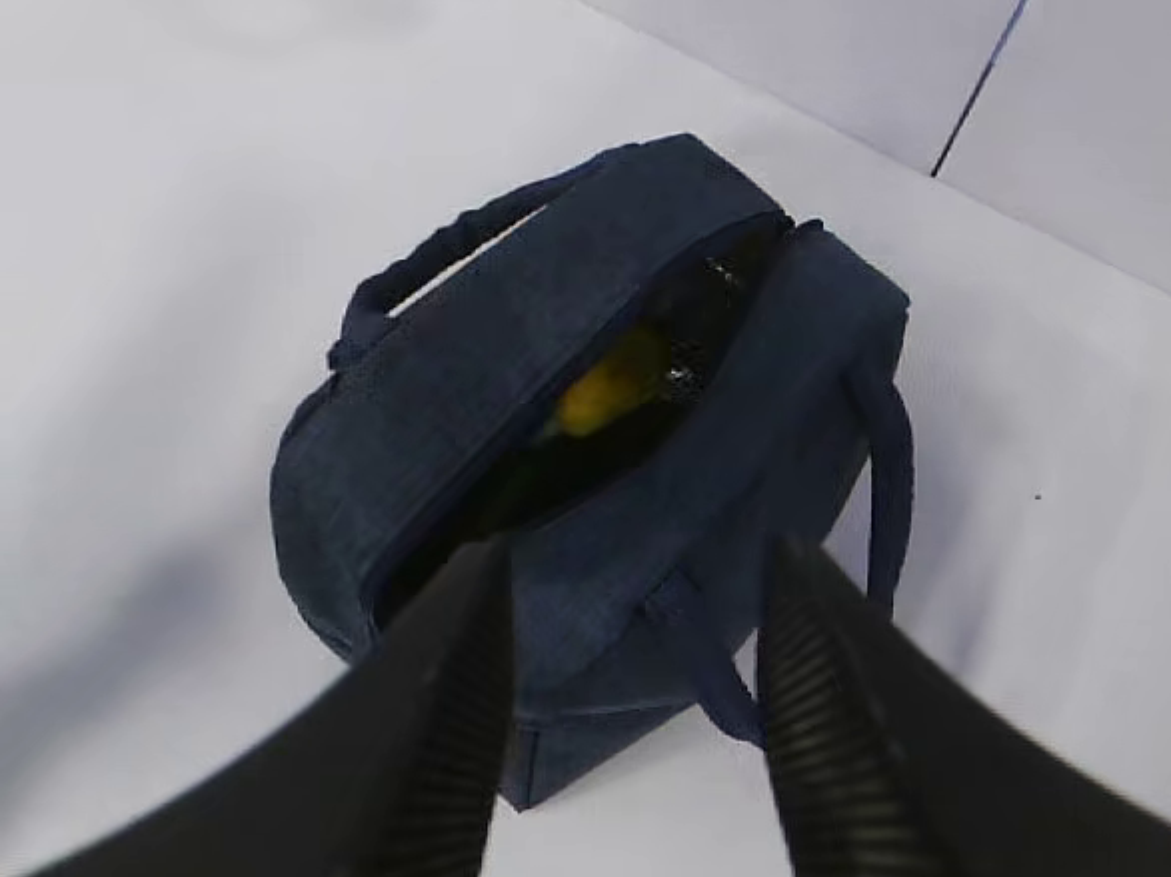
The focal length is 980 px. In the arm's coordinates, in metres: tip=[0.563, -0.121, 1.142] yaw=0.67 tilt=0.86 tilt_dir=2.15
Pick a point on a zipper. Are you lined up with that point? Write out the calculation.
Zipper: pixel (522, 426)
Going straight down, the gripper lands at: (548, 768)
Gap right in the picture ≈ -0.015 m
Gap up in the picture ≈ 0.096 m
Picture right, in the arm's axes = (cos(yaw), sin(yaw)) = (cos(0.67), sin(0.67)) = (0.784, 0.621)
Picture up, in the arm's axes = (-sin(yaw), cos(yaw)) = (-0.621, 0.784)
Move = gap right × picture right + gap up × picture up = -0.015 × (0.784, 0.621) + 0.096 × (-0.621, 0.784) = (-0.071, 0.066) m
New position = tip + move = (0.563, -0.121) + (-0.071, 0.066) = (0.492, -0.055) m
Length of the move = √((-0.071)² + 0.066²) = 0.097 m
Lined up (within 0.02 m)? 0.097 ≥ 0.02, so no
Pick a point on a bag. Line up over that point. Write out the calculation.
Bag: pixel (424, 450)
Going straight down, the gripper lands at: (548, 768)
Gap right in the picture ≈ -0.045 m
Gap up in the picture ≈ 0.085 m
Picture right, in the arm's axes = (cos(yaw), sin(yaw)) = (cos(0.67), sin(0.67)) = (0.784, 0.621)
Picture up, in the arm's axes = (-sin(yaw), cos(yaw)) = (-0.621, 0.784)
Move = gap right × picture right + gap up × picture up = -0.045 × (0.784, 0.621) + 0.085 × (-0.621, 0.784) = (-0.088, 0.039) m
New position = tip + move = (0.563, -0.121) + (-0.088, 0.039) = (0.475, -0.082) m
Length of the move = √((-0.088)² + 0.039²) = 0.096 m
Lined up before moving (within 0.02 m)? 0.096 ≥ 0.02, so no
